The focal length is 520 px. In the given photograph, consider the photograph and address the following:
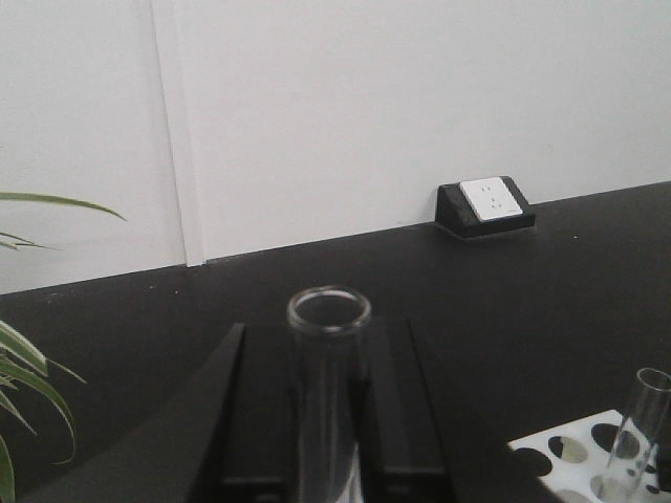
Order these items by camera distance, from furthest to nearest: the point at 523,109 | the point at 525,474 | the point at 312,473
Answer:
1. the point at 523,109
2. the point at 312,473
3. the point at 525,474

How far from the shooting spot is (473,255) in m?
0.80

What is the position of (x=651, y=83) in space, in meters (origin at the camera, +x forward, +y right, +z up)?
(1.001, 0.630, 0.283)

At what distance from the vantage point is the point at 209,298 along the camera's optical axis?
0.69 meters

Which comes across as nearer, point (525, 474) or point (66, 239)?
point (525, 474)

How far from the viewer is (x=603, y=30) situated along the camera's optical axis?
3.001 feet

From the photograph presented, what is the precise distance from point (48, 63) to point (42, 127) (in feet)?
0.26

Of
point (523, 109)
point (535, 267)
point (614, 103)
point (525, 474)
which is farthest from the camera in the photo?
point (614, 103)

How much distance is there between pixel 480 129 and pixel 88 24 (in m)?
0.62

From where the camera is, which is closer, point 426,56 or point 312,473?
point 312,473

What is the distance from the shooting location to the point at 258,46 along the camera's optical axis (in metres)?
0.71

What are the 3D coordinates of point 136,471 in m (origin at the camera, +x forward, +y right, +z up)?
(0.067, -0.024, -0.031)

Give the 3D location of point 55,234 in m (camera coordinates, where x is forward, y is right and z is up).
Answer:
(0.702, -0.361, -0.005)

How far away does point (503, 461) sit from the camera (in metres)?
0.07

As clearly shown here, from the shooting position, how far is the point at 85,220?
70.9 cm

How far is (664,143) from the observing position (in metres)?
1.07

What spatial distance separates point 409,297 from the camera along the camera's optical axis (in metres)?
0.69

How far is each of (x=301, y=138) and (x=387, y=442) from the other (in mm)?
727

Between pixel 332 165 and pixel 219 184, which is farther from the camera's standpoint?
pixel 332 165

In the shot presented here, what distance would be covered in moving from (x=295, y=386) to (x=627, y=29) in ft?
3.53

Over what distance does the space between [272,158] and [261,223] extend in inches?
4.11

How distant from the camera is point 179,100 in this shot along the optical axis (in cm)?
69.7

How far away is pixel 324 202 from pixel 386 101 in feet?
0.61
